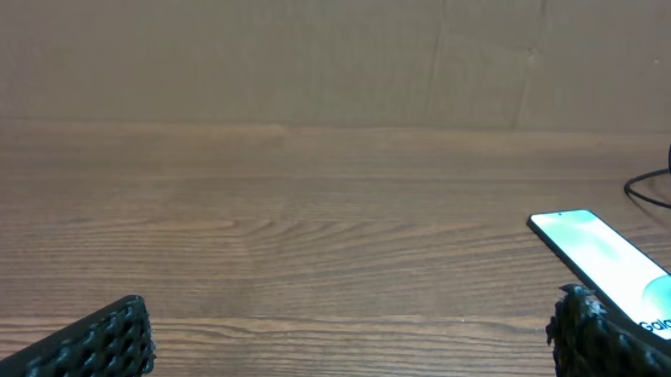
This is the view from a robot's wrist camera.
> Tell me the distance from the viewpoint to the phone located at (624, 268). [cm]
Approximately 34.1cm
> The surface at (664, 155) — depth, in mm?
Approximately 555mm
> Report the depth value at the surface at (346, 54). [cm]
Approximately 56.2cm
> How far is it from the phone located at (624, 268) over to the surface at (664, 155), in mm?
Approximately 330mm
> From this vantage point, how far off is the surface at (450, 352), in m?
Approximately 0.280m
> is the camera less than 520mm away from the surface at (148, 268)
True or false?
True
